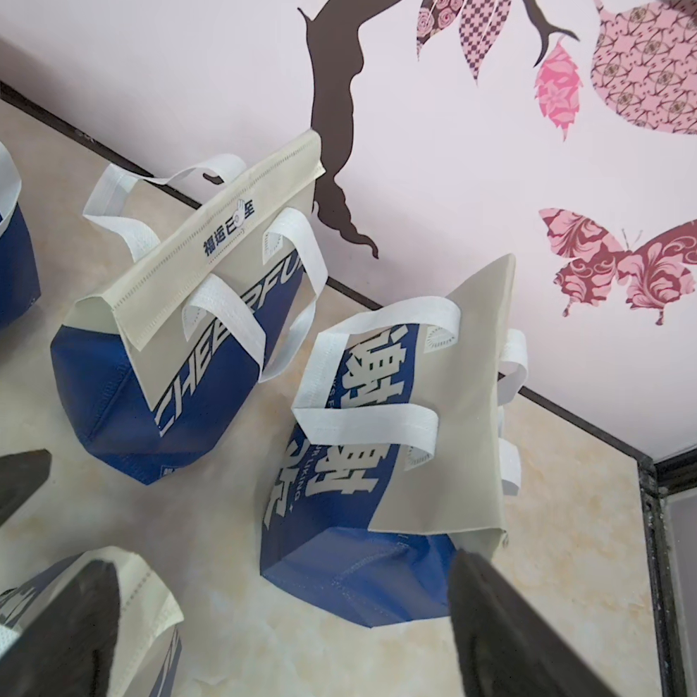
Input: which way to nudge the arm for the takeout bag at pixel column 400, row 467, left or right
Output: right
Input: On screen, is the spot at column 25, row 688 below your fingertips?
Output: yes
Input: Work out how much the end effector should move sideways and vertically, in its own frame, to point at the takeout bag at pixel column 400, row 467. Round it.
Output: right 7 cm, down 13 cm
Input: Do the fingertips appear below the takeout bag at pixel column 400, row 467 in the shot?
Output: yes
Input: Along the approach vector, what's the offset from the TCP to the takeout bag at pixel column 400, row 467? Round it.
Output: 17 cm
